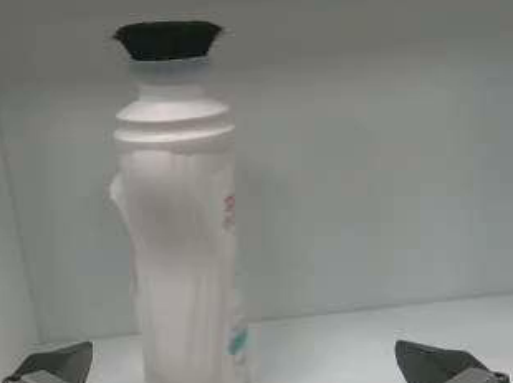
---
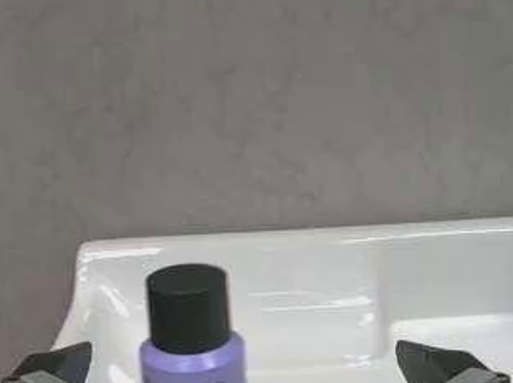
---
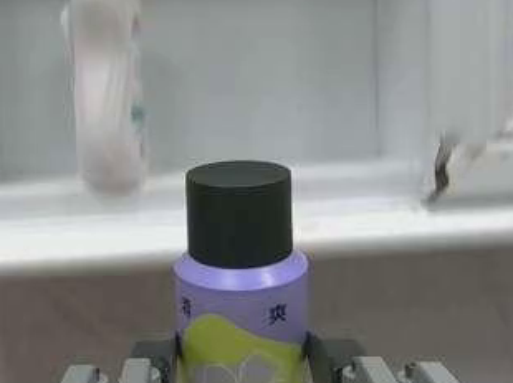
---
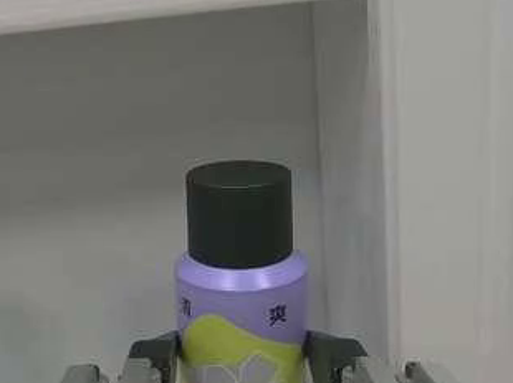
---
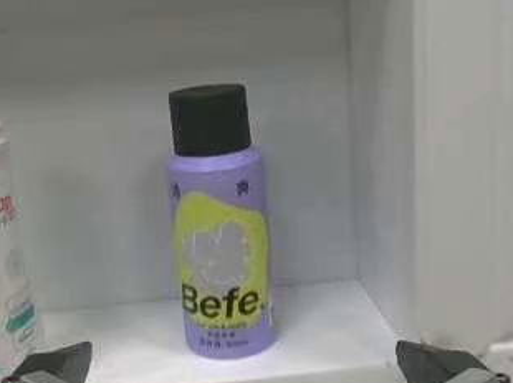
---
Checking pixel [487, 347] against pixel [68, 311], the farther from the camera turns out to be pixel [68, 311].
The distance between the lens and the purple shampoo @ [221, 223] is 28 cm.
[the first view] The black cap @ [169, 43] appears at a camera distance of 20 cm.
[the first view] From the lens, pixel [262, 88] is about 30 cm away.
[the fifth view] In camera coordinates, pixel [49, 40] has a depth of 32 cm.
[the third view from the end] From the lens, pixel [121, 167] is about 36 cm away.
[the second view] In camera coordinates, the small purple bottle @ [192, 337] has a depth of 25 cm.
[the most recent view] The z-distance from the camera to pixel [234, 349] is 30 cm.
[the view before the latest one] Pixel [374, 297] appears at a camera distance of 23 cm.
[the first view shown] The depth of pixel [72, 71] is 29 cm.
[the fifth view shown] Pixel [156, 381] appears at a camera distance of 28 cm.
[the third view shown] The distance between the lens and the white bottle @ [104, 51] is 35 cm.
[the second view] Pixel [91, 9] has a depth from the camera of 45 cm.
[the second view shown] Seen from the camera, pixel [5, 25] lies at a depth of 45 cm.
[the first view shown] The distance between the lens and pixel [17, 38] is 28 cm.
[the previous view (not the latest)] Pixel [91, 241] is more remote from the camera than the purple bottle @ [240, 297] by 12 cm.
